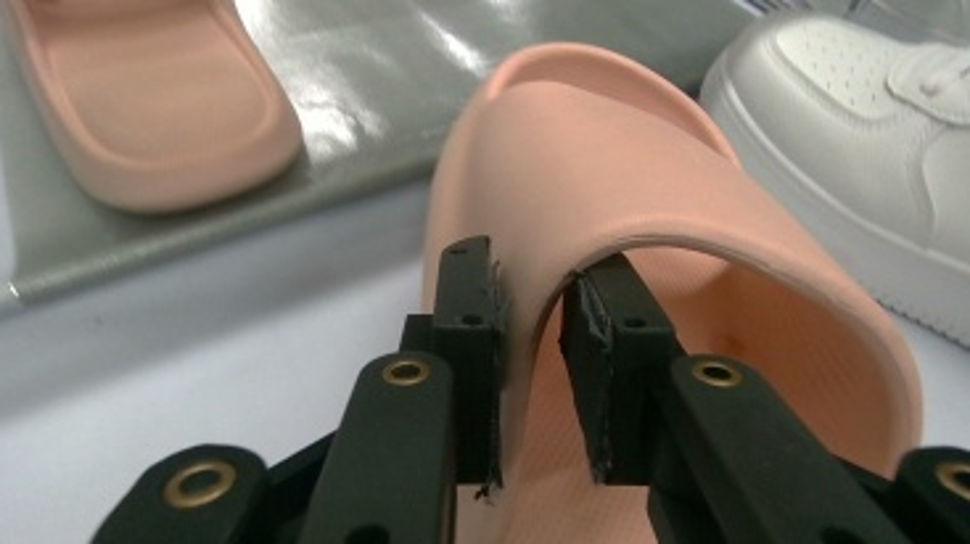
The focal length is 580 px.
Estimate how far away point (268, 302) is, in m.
0.211
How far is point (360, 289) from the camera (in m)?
0.218
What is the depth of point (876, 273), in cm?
23.1
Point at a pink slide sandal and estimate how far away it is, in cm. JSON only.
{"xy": [167, 109], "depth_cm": 21.7}
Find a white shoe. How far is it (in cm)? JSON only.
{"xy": [889, 130], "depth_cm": 21.8}
